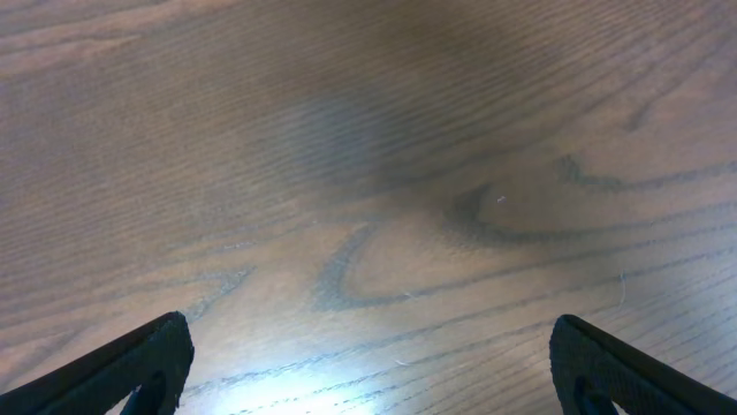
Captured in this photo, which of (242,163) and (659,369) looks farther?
(242,163)

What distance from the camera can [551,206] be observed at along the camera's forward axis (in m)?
0.23

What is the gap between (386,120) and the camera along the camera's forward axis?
0.803 feet

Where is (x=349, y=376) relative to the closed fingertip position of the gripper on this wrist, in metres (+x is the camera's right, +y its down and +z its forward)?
(-0.009, 0.067, 0.128)

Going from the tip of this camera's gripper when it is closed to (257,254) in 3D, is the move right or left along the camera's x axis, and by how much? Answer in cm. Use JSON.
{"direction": "left", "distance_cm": 6.7}

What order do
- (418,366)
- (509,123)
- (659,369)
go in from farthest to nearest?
1. (509,123)
2. (418,366)
3. (659,369)

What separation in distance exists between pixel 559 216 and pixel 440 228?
75 millimetres

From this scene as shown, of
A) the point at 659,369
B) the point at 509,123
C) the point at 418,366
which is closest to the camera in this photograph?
the point at 659,369

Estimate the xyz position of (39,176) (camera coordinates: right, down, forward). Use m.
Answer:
(-0.217, -0.019, 0.246)

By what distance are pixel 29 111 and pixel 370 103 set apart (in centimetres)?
23.4

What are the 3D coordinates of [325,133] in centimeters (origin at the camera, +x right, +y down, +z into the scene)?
(-2.6, -4.7, 24.5)

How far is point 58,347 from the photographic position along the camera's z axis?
23.0 cm

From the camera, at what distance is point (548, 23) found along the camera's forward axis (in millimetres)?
251

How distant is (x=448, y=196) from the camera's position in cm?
23.6

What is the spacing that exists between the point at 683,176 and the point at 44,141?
41.9 cm

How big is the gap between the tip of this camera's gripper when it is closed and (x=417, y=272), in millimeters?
139

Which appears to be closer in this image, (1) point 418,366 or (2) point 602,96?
(1) point 418,366

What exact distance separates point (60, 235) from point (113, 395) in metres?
0.23

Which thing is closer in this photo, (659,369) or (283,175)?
(659,369)

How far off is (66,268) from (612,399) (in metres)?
0.29

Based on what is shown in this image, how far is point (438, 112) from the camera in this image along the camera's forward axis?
245 millimetres

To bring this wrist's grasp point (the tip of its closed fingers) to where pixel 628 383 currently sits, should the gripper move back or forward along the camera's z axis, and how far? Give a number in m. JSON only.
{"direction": "back", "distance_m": 0.027}

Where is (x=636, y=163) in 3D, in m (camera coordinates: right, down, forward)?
(0.173, -0.027, 0.236)

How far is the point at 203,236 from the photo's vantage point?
0.24 metres

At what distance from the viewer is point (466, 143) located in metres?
0.24

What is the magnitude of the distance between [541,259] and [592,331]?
6.29 inches

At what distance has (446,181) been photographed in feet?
0.78
